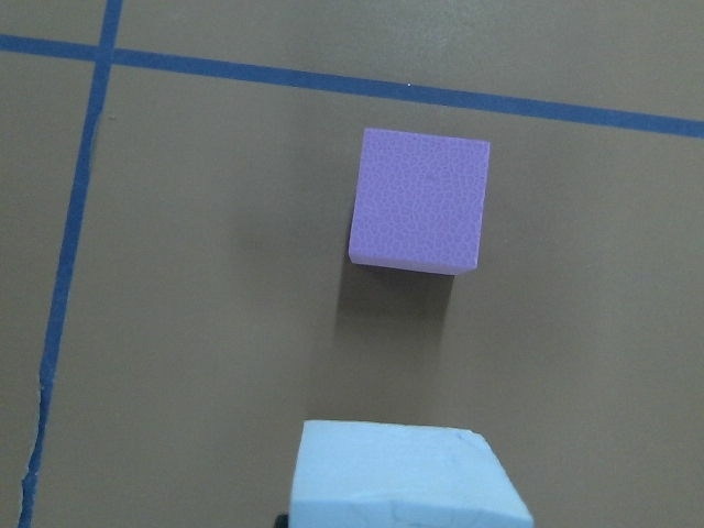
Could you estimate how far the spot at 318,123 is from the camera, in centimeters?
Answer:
30.4 centimeters.
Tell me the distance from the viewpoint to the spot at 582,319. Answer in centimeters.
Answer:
Roughly 29.4 centimeters from the viewpoint.
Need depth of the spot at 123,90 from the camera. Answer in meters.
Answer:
Depth: 0.308 meters.
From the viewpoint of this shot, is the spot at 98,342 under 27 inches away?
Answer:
Yes.
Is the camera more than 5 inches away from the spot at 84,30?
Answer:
Yes.
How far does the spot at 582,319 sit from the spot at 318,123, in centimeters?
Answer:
About 19.3 centimeters apart.
